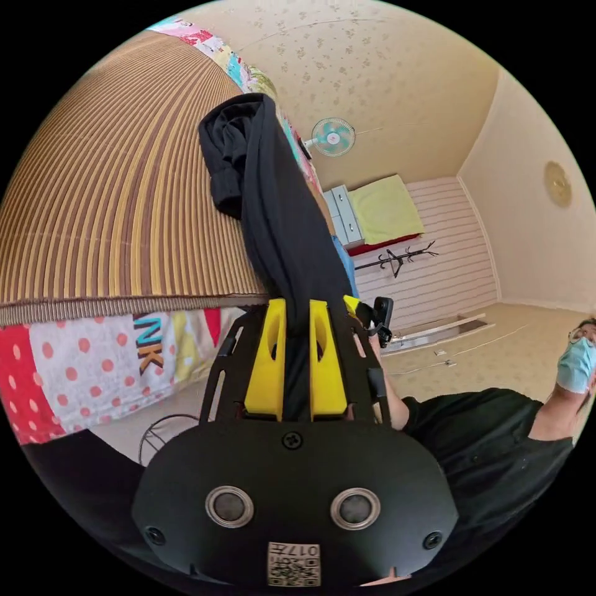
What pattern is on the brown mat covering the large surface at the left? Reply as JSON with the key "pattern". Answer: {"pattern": "stripes"}
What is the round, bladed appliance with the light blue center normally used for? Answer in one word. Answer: cooling
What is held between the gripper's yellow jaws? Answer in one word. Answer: clothing
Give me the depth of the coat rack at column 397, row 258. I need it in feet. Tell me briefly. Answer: That's 8.1ft.
